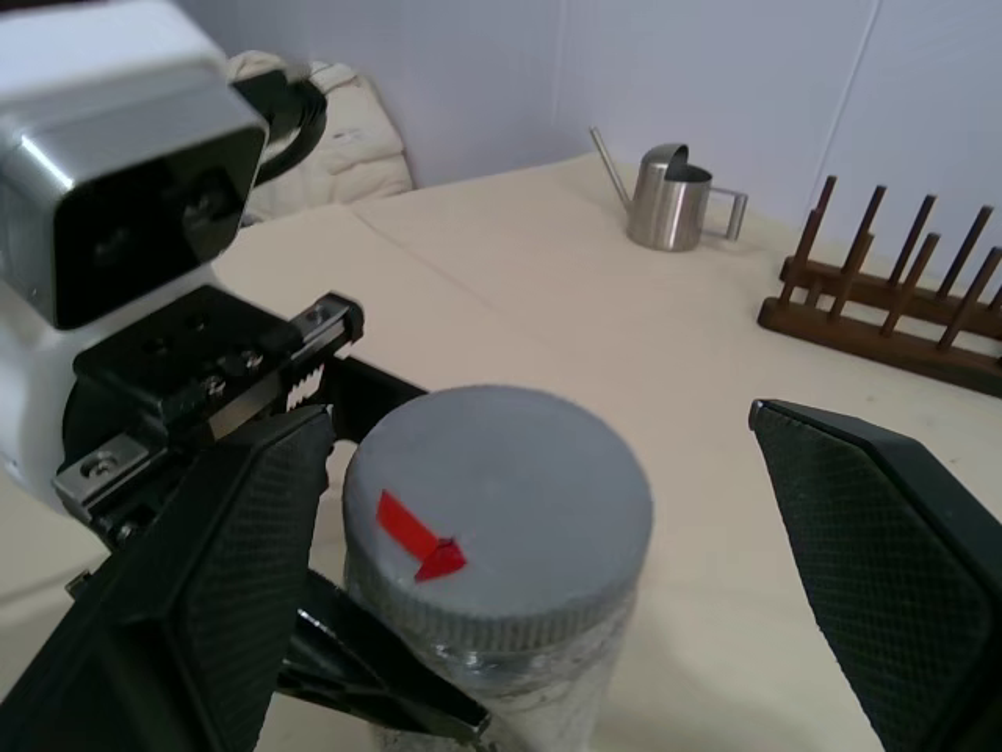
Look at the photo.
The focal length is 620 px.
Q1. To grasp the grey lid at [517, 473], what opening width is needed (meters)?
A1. around 0.052 metres

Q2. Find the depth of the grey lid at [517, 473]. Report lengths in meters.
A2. around 0.109 metres

